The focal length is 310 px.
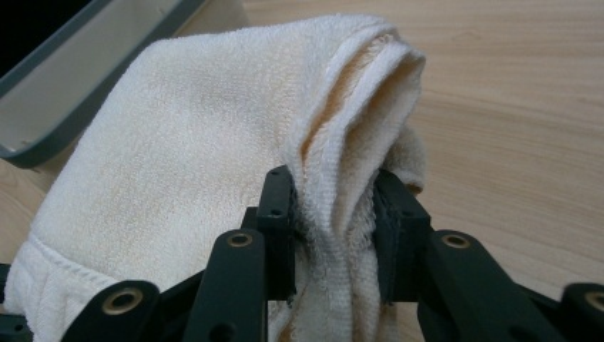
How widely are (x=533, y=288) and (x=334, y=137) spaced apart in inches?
5.39

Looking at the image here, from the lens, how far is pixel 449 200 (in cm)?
17.9

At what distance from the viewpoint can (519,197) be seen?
0.546 feet

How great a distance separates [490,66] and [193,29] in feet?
0.811

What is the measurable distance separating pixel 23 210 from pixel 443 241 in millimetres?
428

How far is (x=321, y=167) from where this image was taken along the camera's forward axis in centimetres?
7.4

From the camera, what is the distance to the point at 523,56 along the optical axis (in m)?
0.216

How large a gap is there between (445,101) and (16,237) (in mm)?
417

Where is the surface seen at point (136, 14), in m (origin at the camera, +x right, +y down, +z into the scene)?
(-0.218, -0.205, 0.405)

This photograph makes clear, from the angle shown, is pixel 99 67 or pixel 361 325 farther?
pixel 99 67

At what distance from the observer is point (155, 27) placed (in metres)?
0.251

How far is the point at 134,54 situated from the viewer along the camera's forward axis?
0.798ft

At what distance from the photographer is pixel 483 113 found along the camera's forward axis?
0.663 feet

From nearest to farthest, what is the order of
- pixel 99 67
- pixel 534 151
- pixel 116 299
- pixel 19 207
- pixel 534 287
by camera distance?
pixel 116 299, pixel 534 287, pixel 534 151, pixel 19 207, pixel 99 67

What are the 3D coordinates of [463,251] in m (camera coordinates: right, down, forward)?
(0.033, 0.017, 0.063)

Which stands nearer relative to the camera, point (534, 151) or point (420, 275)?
point (420, 275)

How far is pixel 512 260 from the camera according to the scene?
0.152m

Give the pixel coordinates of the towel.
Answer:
[177,143]
